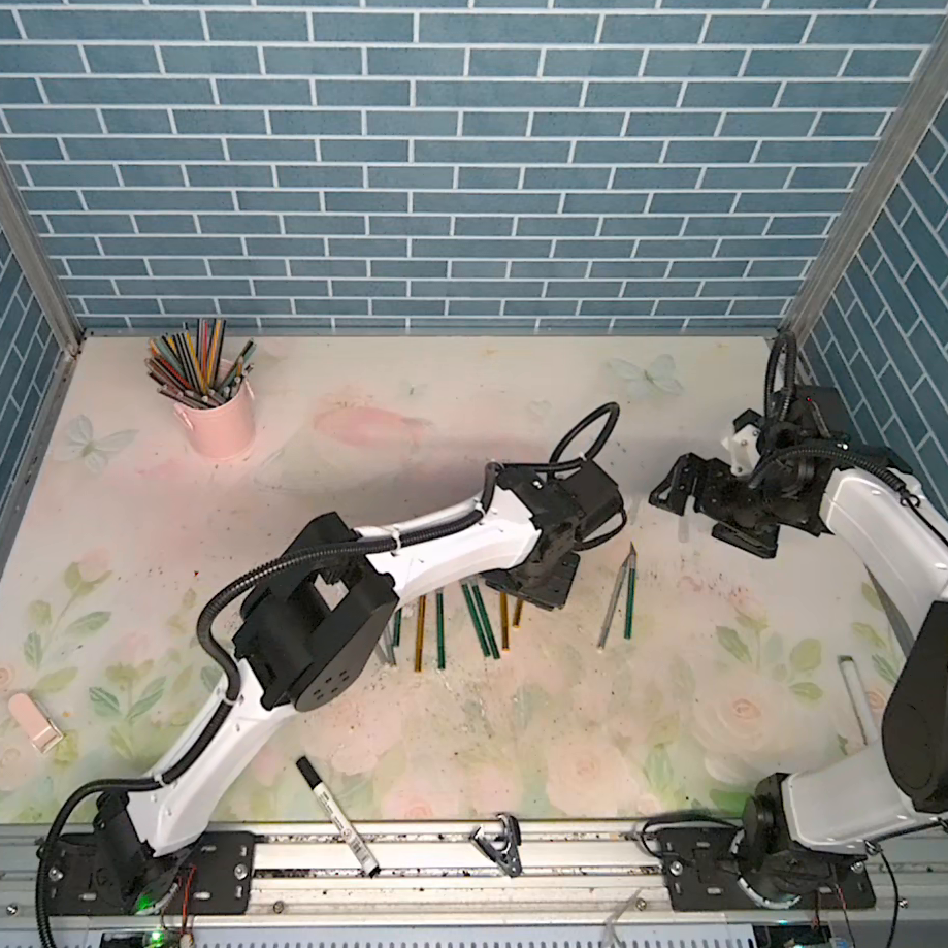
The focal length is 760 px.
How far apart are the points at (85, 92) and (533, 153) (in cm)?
58.2
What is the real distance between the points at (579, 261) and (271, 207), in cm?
47.1
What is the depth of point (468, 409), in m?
1.139
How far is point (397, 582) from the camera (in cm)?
56.4
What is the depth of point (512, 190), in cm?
106.8
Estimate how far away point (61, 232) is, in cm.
111.7
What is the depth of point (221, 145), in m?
1.014
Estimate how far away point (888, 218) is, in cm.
105.0
